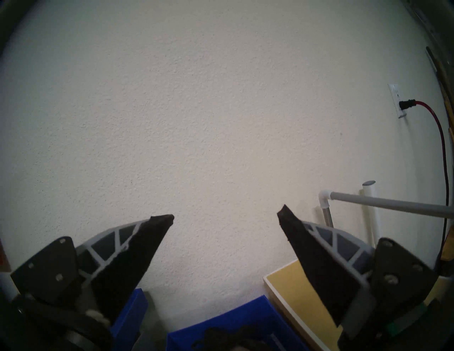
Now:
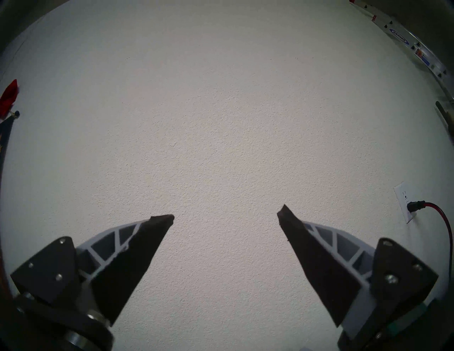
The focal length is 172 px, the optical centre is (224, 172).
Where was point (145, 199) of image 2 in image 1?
[158, 43]
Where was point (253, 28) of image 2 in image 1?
out of view
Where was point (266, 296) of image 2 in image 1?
[283, 143]
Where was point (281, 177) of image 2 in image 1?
[296, 41]
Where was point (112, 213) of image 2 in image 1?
[121, 57]
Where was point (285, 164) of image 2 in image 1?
[299, 32]
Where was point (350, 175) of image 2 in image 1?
[353, 58]
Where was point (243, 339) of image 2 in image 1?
[262, 184]
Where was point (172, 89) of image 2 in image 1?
out of view
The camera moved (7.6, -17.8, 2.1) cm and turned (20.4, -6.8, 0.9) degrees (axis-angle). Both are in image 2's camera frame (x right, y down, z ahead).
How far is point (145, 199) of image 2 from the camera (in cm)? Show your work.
Match in image 1: (158, 43)
Lens distortion: too large to triangulate
Depth: about 34.7 cm
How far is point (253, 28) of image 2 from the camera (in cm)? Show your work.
Match in image 1: out of view, so can't triangulate
Depth: about 61.1 cm
